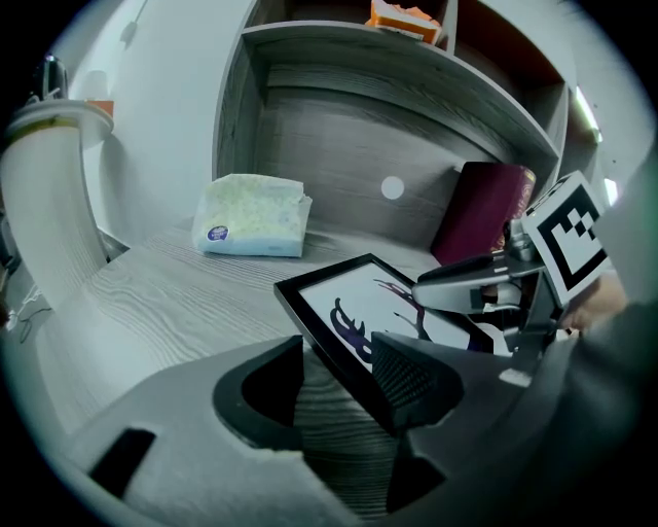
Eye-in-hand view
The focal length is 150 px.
As seen in the photo, which lies farther from the camera: the point at 358,351 or the point at 316,220?
Answer: The point at 316,220
I want to know how far the point at 316,220 is from the point at 358,351. Roughly is fine.
Answer: 295 millimetres
Depth check: which is nearer the camera, the point at 220,243 or the point at 425,141?
Answer: The point at 220,243
depth of the point at 461,304
Roughly is fine.
Answer: 117 millimetres
What's farther from the viewpoint: the point at 341,116 or the point at 332,328?
Answer: The point at 341,116
Give an estimate of the distance between the point at 332,328 and the point at 425,141. Roughly is fine.
Answer: 374 millimetres
Q: distance between the point at 341,116 and the point at 220,243? Roughly is fine.
Answer: 312 millimetres
